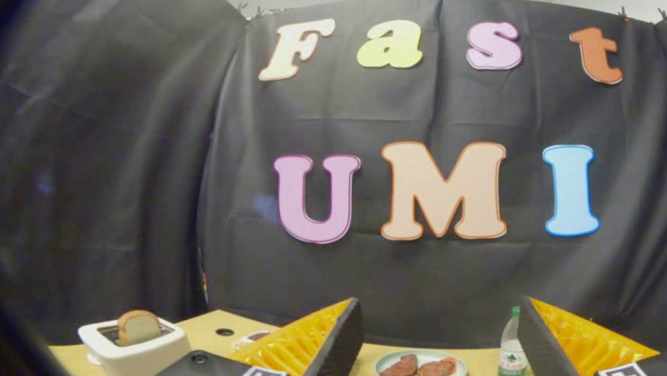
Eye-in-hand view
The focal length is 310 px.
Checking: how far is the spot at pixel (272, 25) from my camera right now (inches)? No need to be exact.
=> Approx. 47 inches
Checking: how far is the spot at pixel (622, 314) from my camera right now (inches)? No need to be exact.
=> Approx. 22 inches
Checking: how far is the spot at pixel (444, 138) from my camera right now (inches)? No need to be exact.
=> Approx. 33 inches
